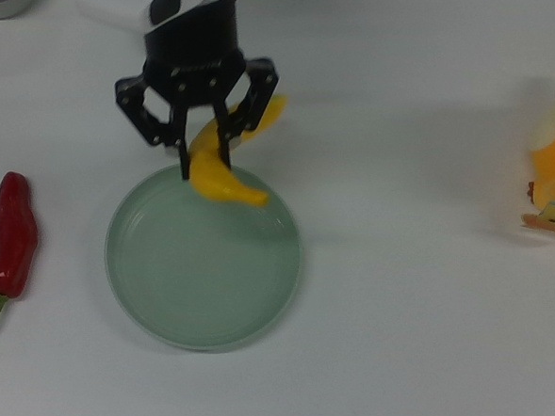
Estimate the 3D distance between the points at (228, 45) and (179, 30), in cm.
4.4
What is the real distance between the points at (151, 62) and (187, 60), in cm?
4.1
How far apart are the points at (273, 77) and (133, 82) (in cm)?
11.4
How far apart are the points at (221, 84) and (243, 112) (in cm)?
5.1
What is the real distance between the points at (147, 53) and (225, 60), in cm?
6.3
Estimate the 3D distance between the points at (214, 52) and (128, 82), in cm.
8.6
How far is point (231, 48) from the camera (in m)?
0.65
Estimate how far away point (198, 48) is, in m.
0.63
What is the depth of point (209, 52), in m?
0.64
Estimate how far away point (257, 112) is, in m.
0.70
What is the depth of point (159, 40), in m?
0.63
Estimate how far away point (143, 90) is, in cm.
68.4
